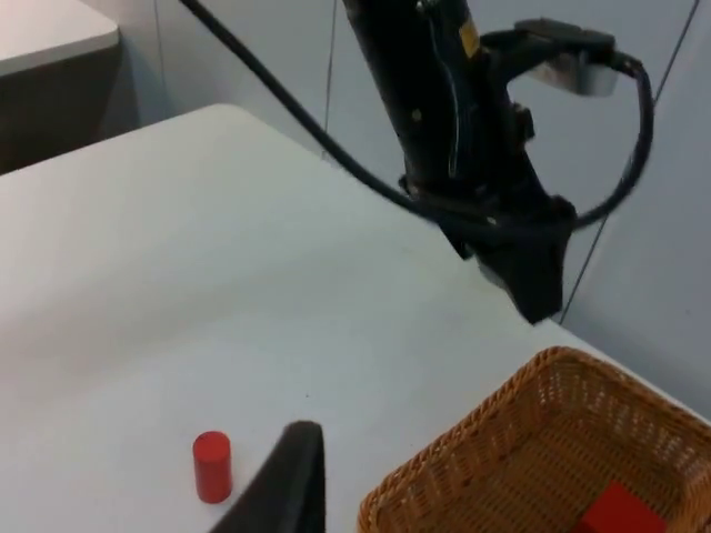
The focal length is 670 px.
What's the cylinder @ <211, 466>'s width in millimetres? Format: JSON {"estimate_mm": 27}
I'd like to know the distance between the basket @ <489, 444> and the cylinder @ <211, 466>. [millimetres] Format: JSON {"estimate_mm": 233}
